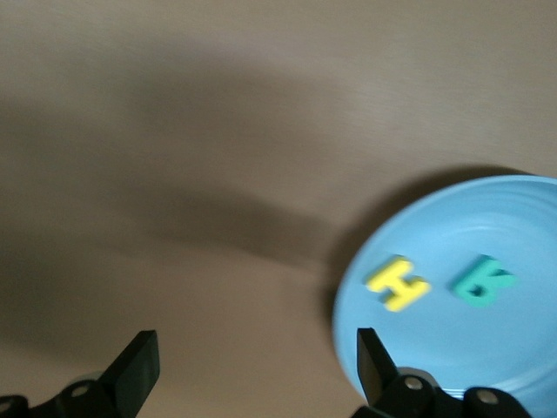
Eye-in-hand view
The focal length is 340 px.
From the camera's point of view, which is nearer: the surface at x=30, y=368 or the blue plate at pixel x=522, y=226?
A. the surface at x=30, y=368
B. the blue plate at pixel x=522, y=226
B
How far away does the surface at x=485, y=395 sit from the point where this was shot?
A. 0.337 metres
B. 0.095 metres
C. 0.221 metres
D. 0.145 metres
B
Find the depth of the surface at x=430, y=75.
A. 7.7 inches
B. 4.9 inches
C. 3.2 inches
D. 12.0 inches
A
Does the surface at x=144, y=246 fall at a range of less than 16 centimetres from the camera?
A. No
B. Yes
A
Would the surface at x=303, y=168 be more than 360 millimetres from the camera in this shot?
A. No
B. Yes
A
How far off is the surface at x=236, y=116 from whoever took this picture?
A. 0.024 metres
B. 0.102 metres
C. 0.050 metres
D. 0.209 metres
D
